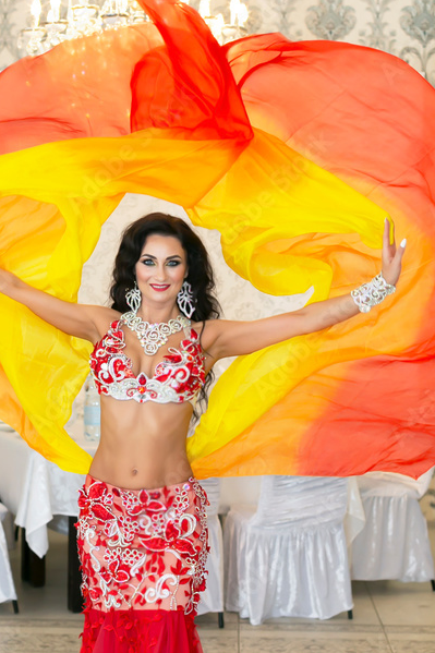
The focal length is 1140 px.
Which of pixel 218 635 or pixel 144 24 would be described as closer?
pixel 144 24

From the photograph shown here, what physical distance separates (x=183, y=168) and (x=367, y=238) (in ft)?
1.79

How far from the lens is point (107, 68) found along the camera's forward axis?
3230 mm

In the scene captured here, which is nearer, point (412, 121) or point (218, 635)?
point (412, 121)

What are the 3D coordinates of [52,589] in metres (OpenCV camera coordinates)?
(-0.89, 1.42, 6.10)

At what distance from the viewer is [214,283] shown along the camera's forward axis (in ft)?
10.9

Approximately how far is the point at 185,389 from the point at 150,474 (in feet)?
0.85

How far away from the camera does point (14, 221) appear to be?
11.0ft

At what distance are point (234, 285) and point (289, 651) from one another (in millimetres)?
3129

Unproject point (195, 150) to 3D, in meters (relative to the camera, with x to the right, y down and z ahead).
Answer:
(-0.06, -0.47, 3.05)

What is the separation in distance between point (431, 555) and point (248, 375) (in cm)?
322

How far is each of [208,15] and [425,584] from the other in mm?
3262

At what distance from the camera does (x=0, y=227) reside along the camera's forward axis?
3.36m

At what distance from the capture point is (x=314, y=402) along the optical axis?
3.47 metres

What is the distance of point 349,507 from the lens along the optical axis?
5.78 metres

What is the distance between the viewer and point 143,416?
3171mm

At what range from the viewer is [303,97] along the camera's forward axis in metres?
3.22

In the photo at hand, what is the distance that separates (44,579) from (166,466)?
323cm

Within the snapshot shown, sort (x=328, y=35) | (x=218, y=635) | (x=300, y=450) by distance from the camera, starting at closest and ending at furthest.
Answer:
(x=300, y=450)
(x=218, y=635)
(x=328, y=35)

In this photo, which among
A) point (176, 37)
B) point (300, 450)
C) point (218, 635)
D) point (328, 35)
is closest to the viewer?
point (176, 37)

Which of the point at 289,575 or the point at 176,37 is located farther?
the point at 289,575

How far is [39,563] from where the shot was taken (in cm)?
615

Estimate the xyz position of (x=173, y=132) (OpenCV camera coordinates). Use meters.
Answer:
(-0.12, -0.52, 3.10)
